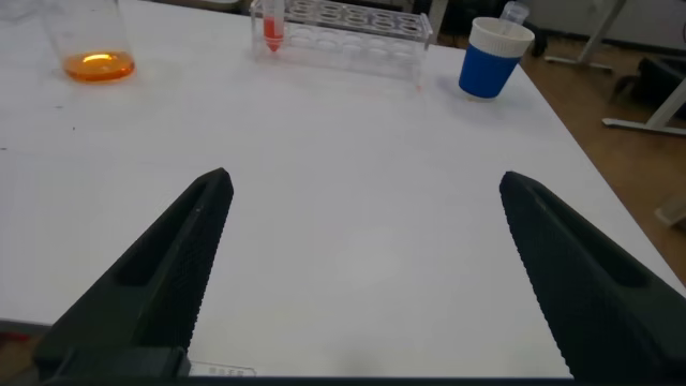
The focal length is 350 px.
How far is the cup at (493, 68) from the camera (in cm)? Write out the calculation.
Physical span ≈ 10.3 cm
Edges: (486, 98), (505, 20)
Apparent span = √((505 - 486)² + (98 - 20)²) = 80 px
Depth = focal length · physical span / apparent span = 350 · 10.3 / 80 = 45.1 cm
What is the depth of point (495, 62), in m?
0.443
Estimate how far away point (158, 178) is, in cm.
30.9
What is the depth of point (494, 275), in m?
0.279
